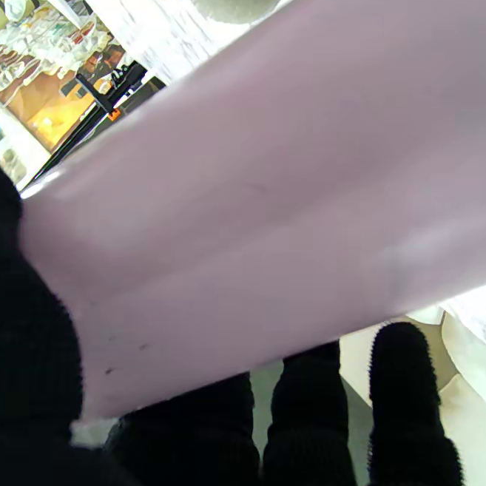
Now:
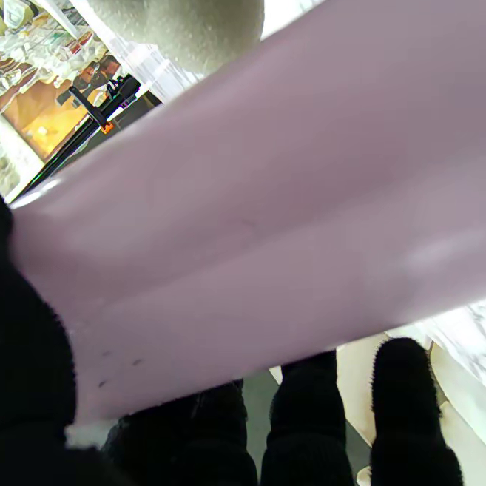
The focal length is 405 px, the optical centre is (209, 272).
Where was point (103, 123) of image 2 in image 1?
[110, 110]
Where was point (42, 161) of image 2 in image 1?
[48, 152]
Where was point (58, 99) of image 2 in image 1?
[62, 90]
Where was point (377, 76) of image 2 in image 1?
out of view
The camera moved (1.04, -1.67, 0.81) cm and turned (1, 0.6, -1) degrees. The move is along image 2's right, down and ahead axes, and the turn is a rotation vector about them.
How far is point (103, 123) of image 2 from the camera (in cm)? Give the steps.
Same point in image 1: (110, 110)
Lens distortion: small
With the camera's turn undone = (110, 110) rotated by (-1, -0.6, 1) degrees = (109, 116)
Parallax in y = 116 - 123 = -7 px, too small to triangulate
Depth by eye: about 82.2 cm
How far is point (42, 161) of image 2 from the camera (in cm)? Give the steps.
Same point in image 1: (48, 152)
Lens distortion: small
With the camera's turn undone = (48, 152) rotated by (-1, -0.6, 1) degrees = (46, 156)
Parallax in y = 156 - 161 = -5 px, too small to triangulate
Depth by eye: about 139.8 cm
